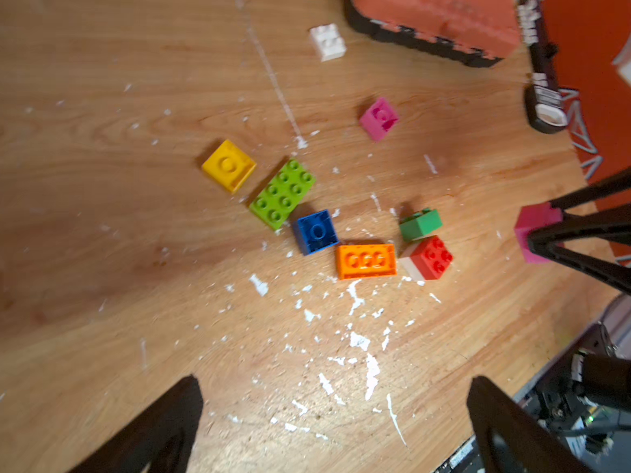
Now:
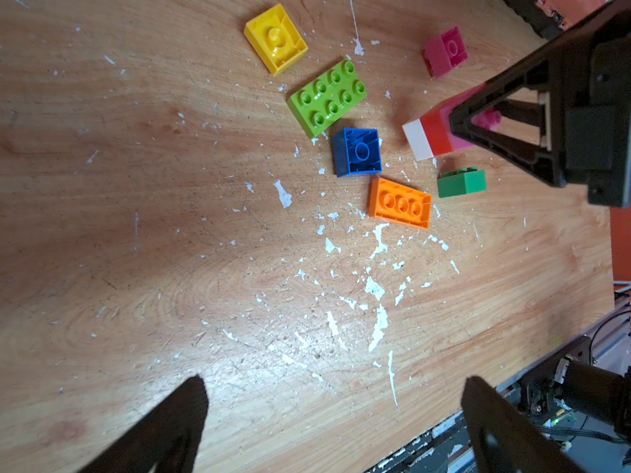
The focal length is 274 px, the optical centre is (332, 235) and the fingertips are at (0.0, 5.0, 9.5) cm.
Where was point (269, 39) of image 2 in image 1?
[223, 168]
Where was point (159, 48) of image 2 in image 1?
[140, 205]
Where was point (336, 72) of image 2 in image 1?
[283, 173]
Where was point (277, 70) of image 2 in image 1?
[235, 188]
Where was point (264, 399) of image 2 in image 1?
[276, 468]
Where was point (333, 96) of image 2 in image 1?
[285, 193]
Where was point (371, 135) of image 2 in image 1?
[323, 215]
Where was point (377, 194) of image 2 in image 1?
[342, 259]
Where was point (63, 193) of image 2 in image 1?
[85, 340]
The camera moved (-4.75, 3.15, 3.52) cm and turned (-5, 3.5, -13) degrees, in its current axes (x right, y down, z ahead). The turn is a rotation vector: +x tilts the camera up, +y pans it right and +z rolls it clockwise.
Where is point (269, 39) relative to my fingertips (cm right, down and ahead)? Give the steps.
Same point in image 1: (223, 168)
Lens distortion: small, but non-square pixels can throw off triangulation
Depth by eye ≈ 18.6 cm
Right of the camera ≈ -4.3 cm
Down from the camera ≈ -12.5 cm
From the fingertips = (right, down, depth) - fingertips = (-4.3, -12.5, 18.6) - (0.0, 5.0, 9.5) = (-4.3, -17.5, 9.1) cm
If I closed now, would that point be between the fingertips? no
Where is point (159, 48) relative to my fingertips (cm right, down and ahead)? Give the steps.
Same point in image 1: (140, 205)
Lens distortion: small, but non-square pixels can throw off triangulation
Depth by eye ≈ 16.6 cm
Right of the camera ≈ -10.6 cm
Down from the camera ≈ -10.6 cm
From the fingertips = (right, down, depth) - fingertips = (-10.6, -10.6, 16.6) - (0.0, 5.0, 9.5) = (-10.6, -15.6, 7.1) cm
If I closed now, would that point be between the fingertips? no
